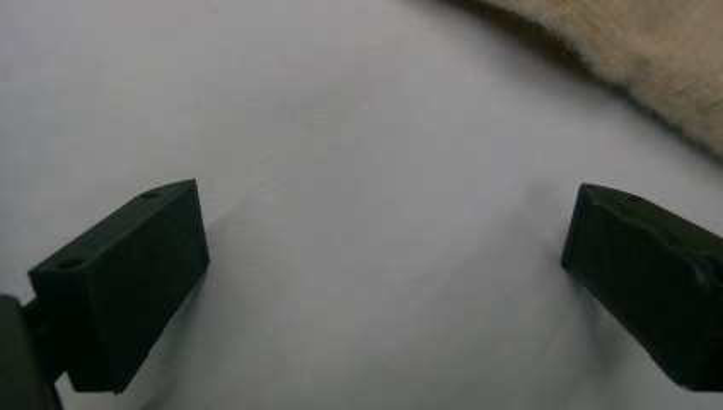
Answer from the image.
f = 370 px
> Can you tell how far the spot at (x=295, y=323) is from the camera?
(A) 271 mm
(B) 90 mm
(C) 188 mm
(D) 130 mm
B
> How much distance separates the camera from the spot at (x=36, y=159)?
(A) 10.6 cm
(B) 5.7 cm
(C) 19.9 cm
A
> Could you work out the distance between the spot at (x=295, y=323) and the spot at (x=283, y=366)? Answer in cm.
1.0 cm
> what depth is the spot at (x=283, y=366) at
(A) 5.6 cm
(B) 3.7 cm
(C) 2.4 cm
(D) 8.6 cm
D
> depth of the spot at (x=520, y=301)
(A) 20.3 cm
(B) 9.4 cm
B
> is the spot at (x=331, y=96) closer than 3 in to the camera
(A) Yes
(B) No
B
